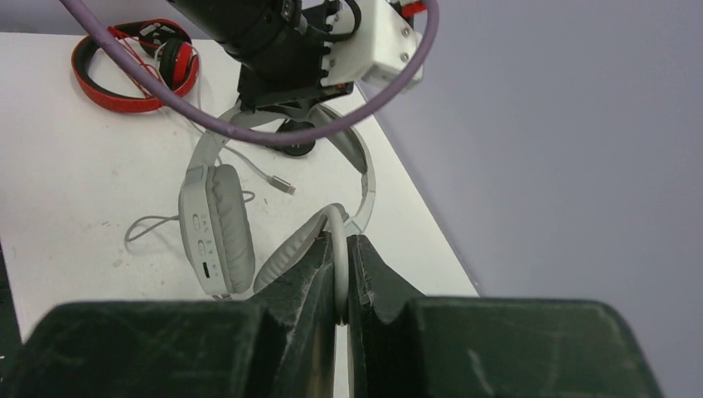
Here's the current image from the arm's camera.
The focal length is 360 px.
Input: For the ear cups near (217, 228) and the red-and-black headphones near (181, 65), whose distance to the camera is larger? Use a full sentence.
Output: Between the ear cups near (217, 228) and the red-and-black headphones near (181, 65), the more distant from the lens is the red-and-black headphones.
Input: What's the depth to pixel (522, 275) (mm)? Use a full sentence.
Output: Pixel (522, 275) lies at roughly 674 millimeters from the camera.
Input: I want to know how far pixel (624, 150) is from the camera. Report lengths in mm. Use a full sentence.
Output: Pixel (624, 150) has a depth from the camera of 503 millimeters.
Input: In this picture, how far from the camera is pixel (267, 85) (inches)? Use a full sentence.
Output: The estimated depth of pixel (267, 85) from the camera is 11.5 inches.
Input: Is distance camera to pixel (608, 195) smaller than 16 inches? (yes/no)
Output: no
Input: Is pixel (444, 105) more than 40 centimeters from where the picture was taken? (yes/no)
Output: yes
